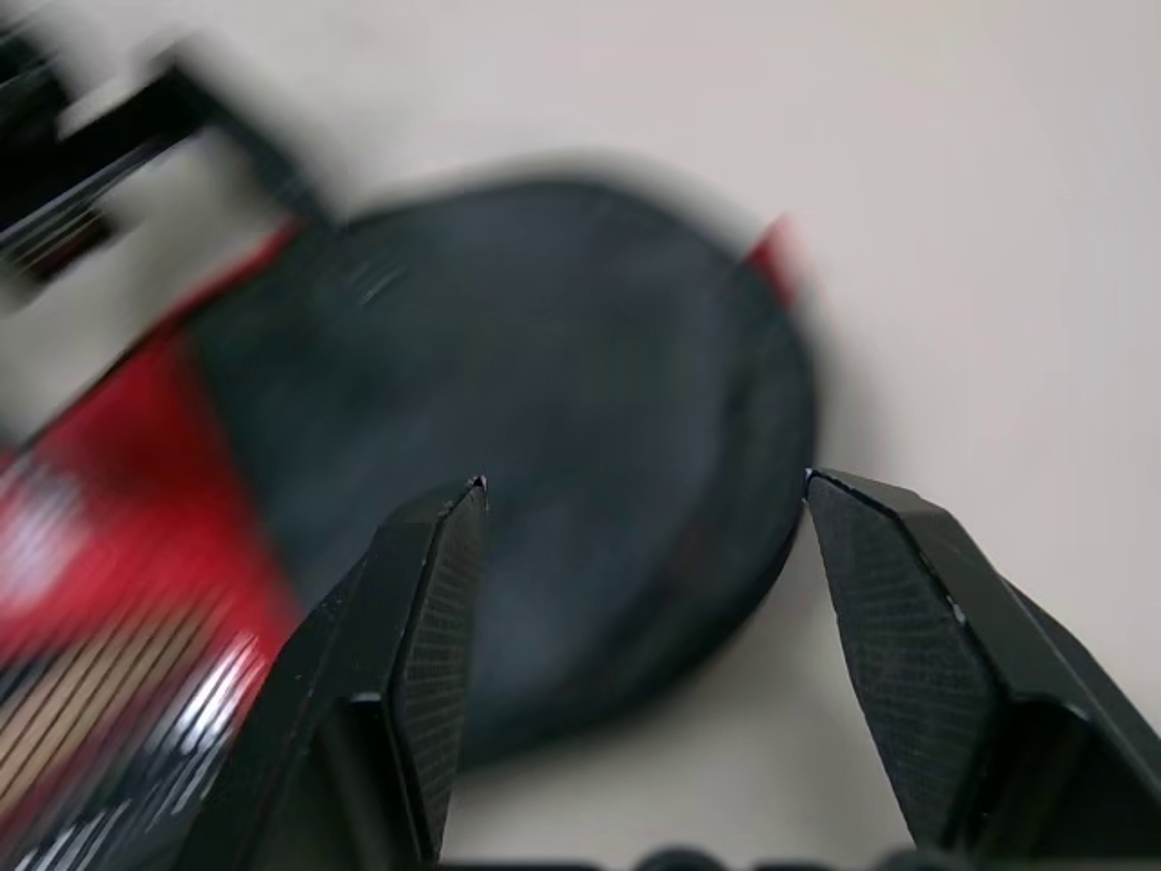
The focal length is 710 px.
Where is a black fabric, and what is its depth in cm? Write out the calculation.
Position in the image: (630, 508)
Edges: (283, 558), (787, 318)
Span in pixels = √((787 - 283)² + (558 - 318)²) = 558 px
True span ≈ 14.1 cm
Distance from the camera = focal length · true span / span in pixels = 710 · 14.1 / 558 = 17.9 cm
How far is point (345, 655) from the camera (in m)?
0.064
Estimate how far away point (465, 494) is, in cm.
9.0
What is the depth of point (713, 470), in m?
0.170
